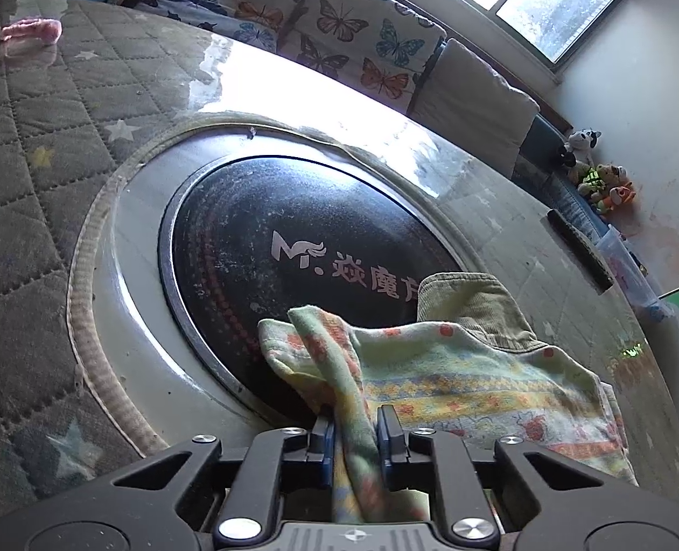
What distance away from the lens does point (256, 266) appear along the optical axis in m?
0.216

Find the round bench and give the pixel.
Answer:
[21, 198]

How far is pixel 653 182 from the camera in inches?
60.68

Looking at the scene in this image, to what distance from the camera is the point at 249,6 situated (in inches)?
51.30

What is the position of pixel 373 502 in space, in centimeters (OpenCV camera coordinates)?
(1.1, 7.8, 12.1)

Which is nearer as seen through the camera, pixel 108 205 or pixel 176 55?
pixel 108 205

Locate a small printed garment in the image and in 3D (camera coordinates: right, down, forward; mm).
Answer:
[468, 386], at (65, 55, 190)

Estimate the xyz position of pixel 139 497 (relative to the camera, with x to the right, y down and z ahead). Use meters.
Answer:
(-0.039, 0.041, 0.061)

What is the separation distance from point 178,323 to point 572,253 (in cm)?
59.4

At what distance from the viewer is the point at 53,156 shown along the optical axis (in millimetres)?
184

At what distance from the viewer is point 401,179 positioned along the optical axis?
373 mm

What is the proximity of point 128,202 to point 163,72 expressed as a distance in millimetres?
180

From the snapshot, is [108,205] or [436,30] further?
[436,30]

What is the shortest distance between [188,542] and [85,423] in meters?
0.094

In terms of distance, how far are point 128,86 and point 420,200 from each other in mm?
279

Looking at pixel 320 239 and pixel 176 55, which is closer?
pixel 320 239

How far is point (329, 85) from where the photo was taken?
0.466 m

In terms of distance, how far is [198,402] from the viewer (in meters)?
0.149

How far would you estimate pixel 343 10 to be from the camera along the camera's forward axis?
4.534ft

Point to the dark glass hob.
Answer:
(301, 273)
